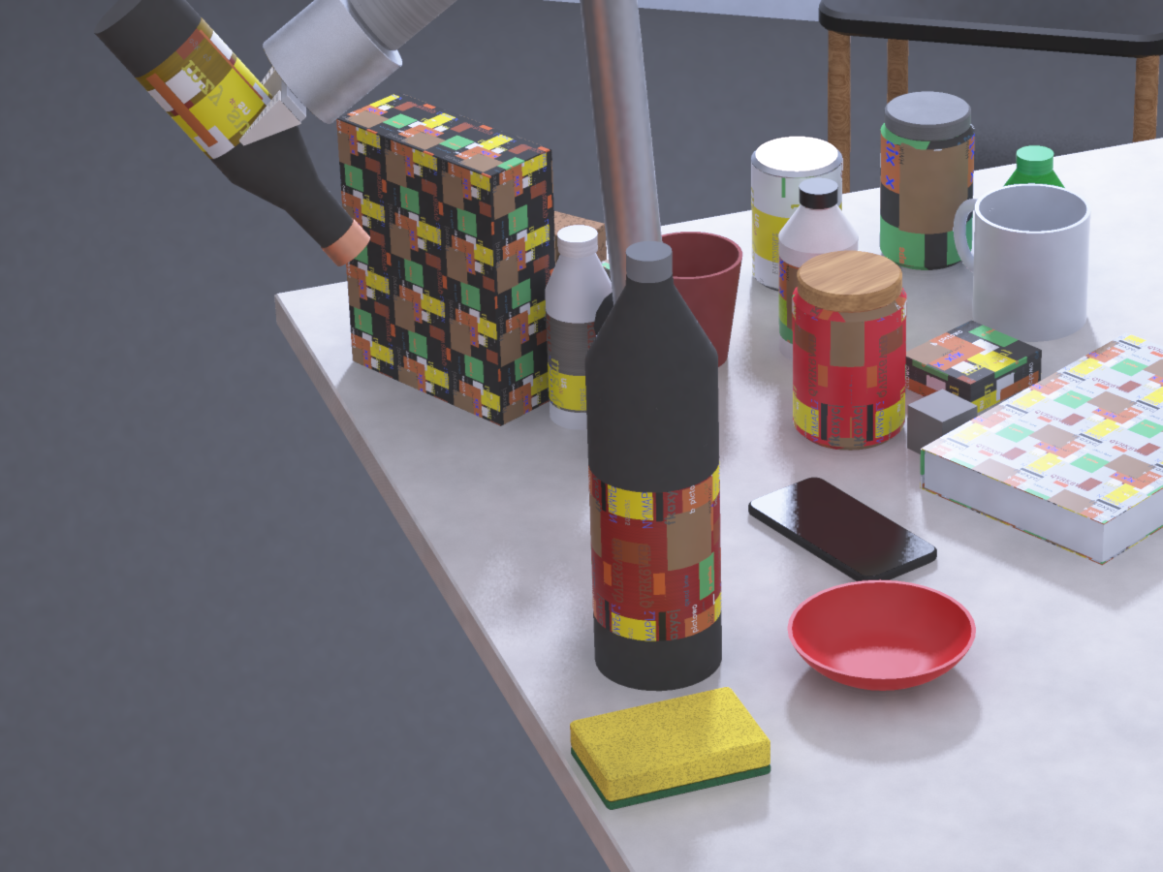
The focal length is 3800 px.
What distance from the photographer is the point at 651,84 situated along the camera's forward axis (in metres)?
5.621

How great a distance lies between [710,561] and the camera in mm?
2553

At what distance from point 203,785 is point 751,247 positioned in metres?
1.137

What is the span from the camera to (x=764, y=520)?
277.0 centimetres

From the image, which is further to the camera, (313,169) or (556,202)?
(556,202)

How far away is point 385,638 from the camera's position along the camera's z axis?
427.4 cm

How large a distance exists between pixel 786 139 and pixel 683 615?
666mm

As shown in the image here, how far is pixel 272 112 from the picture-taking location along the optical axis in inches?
99.05

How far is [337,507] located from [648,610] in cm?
201.9

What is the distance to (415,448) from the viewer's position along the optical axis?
2.891m

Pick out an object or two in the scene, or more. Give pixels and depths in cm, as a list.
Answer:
- sponge [670,748]: 247.0 cm
- phone [842,531]: 274.4 cm

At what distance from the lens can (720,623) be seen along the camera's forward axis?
259.5cm

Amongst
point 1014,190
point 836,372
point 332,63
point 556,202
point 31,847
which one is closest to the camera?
point 332,63

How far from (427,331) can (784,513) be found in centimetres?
34.3

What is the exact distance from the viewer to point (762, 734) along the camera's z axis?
2481mm

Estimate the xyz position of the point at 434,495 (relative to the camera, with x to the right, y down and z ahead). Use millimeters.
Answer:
(-109, 44, 2825)

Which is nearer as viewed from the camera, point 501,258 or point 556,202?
point 501,258

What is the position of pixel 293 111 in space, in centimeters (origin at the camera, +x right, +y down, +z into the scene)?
(-19.1, -21.5, 251.2)
